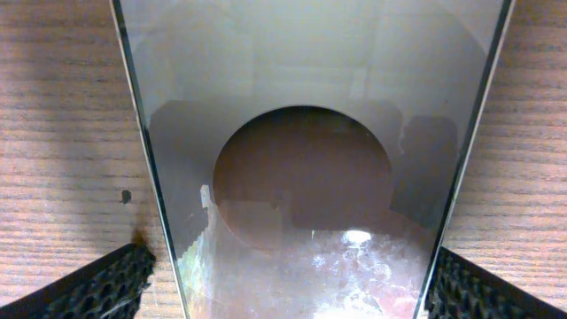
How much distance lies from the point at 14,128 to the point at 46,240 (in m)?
0.038

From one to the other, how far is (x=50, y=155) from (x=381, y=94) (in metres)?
0.089

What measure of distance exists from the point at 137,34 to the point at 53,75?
0.026 metres

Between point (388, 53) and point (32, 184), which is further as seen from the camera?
point (32, 184)

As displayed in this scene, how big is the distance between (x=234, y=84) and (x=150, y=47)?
2.0 cm

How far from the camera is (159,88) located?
6.6 centimetres

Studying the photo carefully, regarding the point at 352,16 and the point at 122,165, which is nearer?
the point at 352,16

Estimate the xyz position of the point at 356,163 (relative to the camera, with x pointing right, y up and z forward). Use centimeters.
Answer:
(1.8, -0.1, 7.2)

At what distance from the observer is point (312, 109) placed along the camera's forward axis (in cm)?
6.7

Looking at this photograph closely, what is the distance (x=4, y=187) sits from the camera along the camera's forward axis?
8.3cm

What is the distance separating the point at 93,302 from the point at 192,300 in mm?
33

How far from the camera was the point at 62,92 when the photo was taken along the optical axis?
71 millimetres

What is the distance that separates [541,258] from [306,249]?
0.256 ft

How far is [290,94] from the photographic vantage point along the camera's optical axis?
0.214 feet

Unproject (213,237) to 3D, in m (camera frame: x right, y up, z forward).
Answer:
(-0.021, -0.022, 0.083)

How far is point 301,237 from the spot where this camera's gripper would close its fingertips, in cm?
1.9

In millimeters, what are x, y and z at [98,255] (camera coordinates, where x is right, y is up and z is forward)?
(-62, -32, 94)

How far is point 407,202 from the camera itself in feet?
0.253

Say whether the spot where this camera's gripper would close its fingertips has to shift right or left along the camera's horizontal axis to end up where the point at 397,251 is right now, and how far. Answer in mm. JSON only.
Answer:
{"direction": "right", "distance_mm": 34}

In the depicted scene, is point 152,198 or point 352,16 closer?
point 352,16

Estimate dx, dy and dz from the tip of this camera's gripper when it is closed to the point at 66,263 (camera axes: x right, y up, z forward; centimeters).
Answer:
(-7.3, -0.1, 0.0)

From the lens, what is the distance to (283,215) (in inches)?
3.09

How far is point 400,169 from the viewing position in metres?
0.073

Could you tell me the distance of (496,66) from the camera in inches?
2.65
